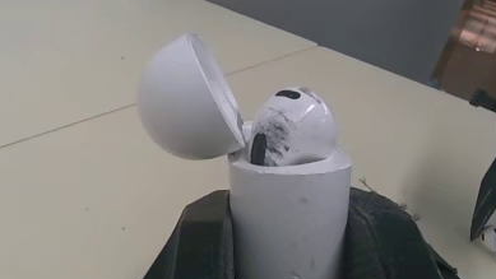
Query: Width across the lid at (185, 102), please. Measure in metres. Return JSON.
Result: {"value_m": 0.015}
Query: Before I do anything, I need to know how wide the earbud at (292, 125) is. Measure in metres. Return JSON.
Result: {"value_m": 0.014}
